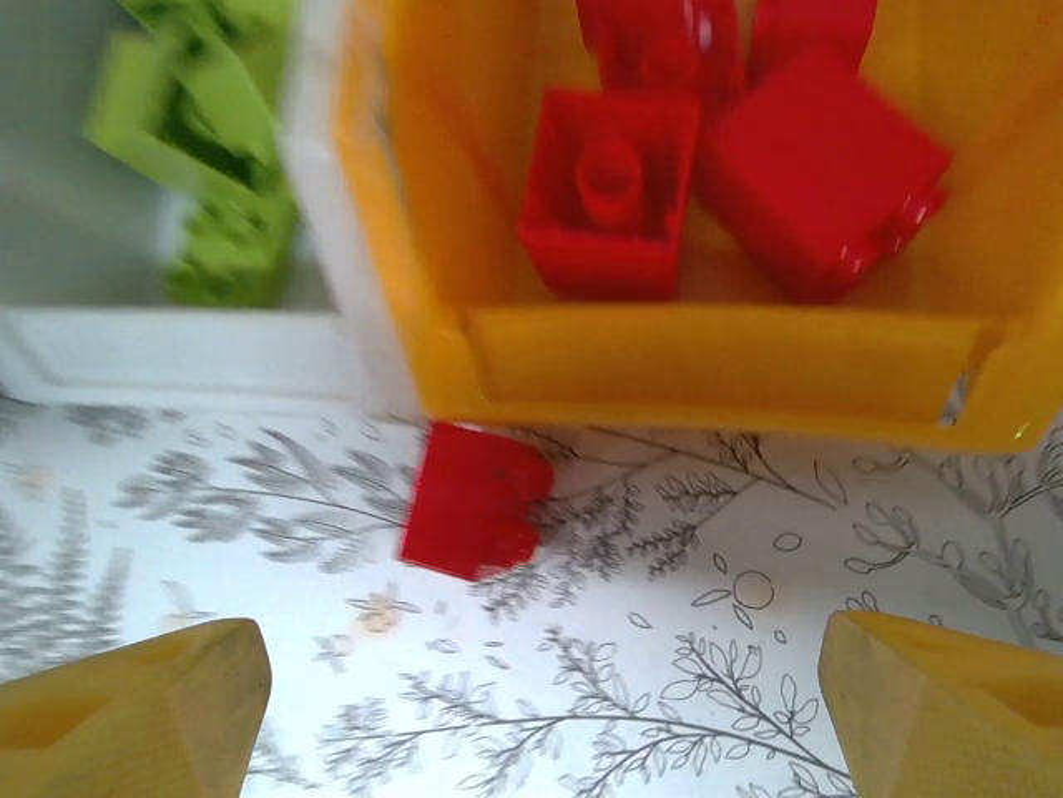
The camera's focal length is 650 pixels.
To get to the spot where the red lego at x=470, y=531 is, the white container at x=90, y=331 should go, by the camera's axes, 93 millimeters right, 44 millimeters down and 15 millimeters back.
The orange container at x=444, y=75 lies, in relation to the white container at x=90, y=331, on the right side of it in the image.
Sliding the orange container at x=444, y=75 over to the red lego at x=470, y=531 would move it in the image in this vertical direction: down.
